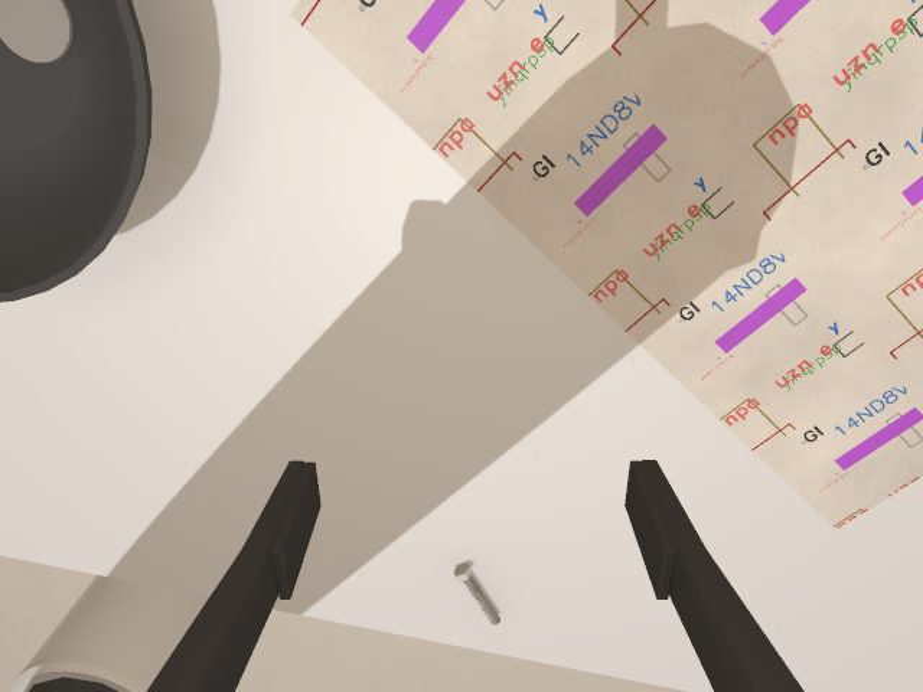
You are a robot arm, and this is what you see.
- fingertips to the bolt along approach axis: 94mm
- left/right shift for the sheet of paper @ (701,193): right: 79mm
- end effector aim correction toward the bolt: right: 3mm / down: 136mm
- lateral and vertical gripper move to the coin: left: 141mm / up: 102mm
